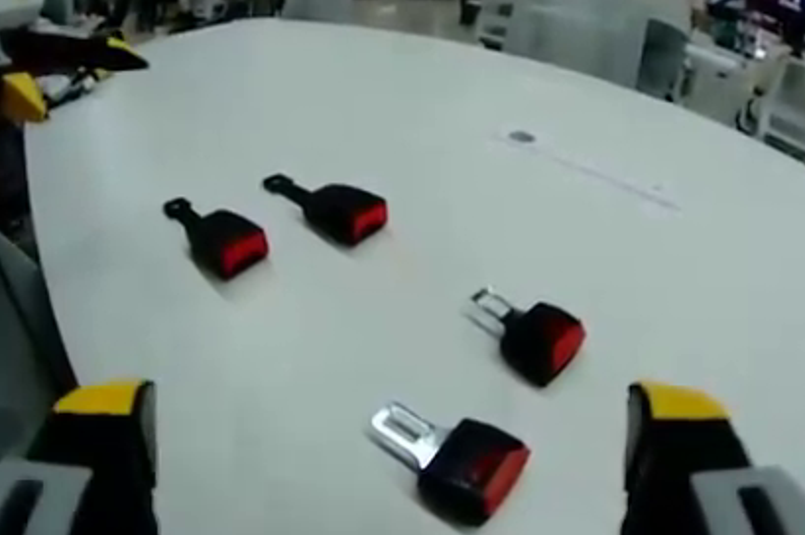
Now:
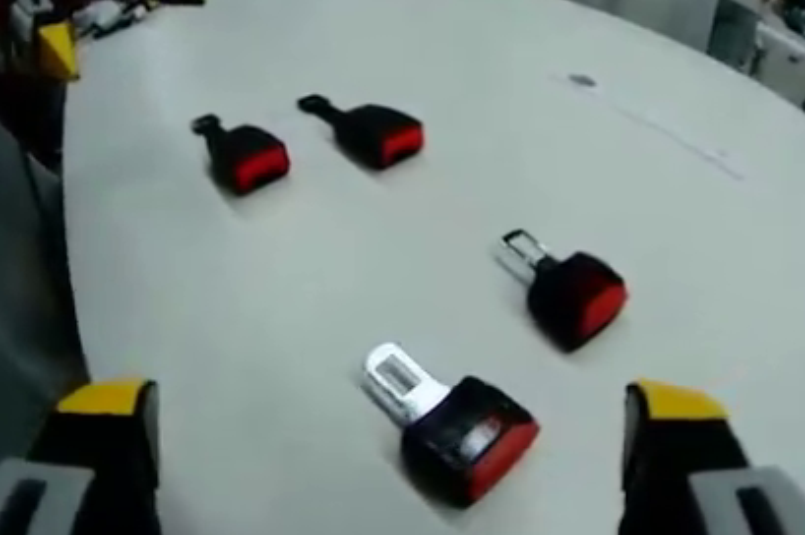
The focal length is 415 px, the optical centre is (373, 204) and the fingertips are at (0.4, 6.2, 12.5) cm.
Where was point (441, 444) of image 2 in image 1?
[456, 475]
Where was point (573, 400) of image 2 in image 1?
[552, 426]
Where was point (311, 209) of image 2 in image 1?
[294, 289]
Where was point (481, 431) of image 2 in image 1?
[486, 461]
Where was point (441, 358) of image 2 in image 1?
[435, 407]
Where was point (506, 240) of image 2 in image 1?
[475, 300]
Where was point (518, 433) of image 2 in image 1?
[514, 459]
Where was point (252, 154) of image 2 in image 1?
[233, 240]
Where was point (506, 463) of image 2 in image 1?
[508, 484]
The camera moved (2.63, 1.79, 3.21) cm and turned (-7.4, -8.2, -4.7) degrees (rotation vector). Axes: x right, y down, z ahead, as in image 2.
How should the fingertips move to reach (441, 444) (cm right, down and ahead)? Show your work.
Same point in image 1: (456, 475)
Lens distortion: large, but it mostly cancels out here
Corrected for the turn = (456, 475) rotated by (7.4, 8.2, 4.7) degrees = (492, 420)
Parallax in x = 492 - 441 = 51 px
Pixels from centre = 492 - 373 = 119 px
Depth = (focal length · move right - pixels from centre · move ahead) / parallax = (415 · 2.63 - 119 · 3.21) / 51 = (1091.45 - 381.99) / 51 = 709.46 / 51 = 13.9 cm
Right of the camera ≈ 2.6 cm
Down from the camera ≈ 9.3 cm
Offset = (right, down, depth) - fingertips = (2.6, 9.3, 13.9) - (0.4, 6.2, 12.5) = (2.2, 3.1, 1.4) cm
Between the fingers? no
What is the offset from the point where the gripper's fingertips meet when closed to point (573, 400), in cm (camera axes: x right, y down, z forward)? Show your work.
Same point in image 1: (552, 426)
Lens distortion: too large to triangulate
Depth ≈ 18.3 cm
Right of the camera ≈ 10.6 cm
Down from the camera ≈ 10.4 cm
Offset = (right, down, depth) - fingertips = (10.6, 10.4, 18.3) - (0.4, 6.2, 12.5) = (10.2, 4.2, 5.8) cm
Between the fingers? no
